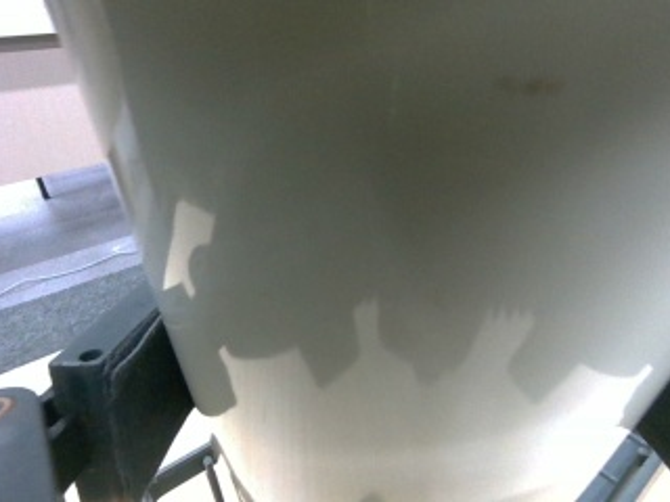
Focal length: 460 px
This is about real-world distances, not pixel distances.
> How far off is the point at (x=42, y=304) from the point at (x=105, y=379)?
about 1.57 metres
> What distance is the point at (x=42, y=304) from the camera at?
about 1.39 metres
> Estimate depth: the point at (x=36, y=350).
about 1.25 metres
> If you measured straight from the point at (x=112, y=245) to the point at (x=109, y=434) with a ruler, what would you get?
about 1.74 metres
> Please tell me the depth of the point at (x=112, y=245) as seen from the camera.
about 1.63 metres
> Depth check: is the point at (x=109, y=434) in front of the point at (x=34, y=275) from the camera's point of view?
yep
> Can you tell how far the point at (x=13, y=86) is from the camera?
about 1.18 metres
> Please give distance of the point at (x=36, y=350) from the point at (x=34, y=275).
about 0.36 metres
